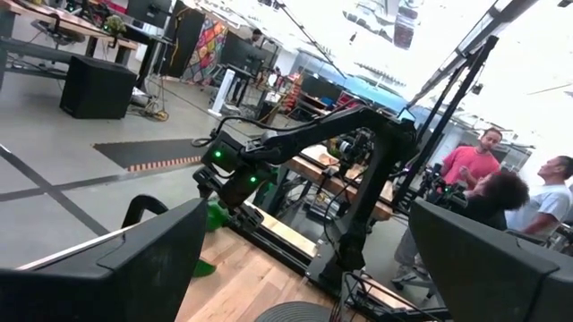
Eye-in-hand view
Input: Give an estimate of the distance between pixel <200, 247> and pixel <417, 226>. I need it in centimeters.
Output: 7.6 centimeters
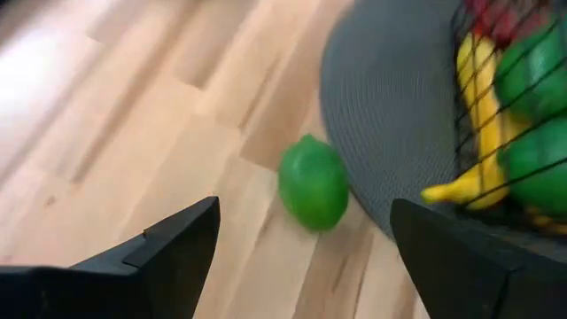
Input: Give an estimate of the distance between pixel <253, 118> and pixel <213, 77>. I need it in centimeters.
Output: 5.4 centimeters
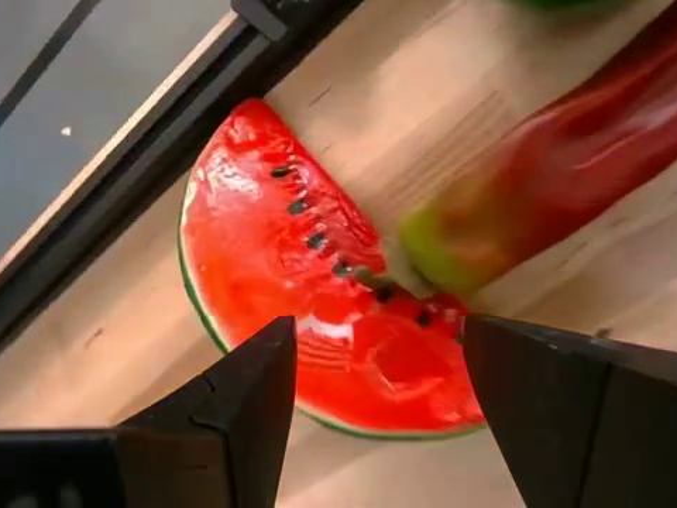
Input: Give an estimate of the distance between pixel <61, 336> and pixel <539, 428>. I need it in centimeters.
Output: 23.8 centimeters
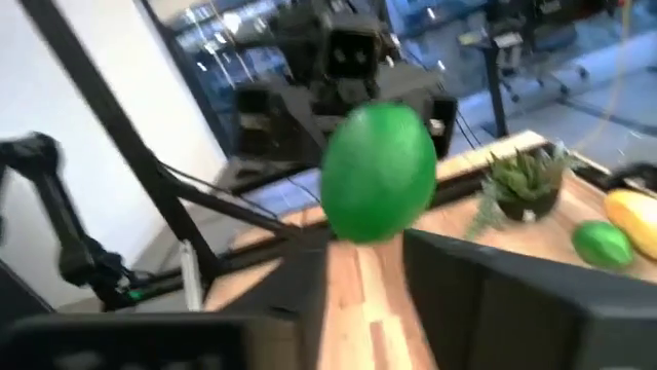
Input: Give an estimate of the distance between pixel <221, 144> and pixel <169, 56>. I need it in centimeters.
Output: 103.0 centimeters
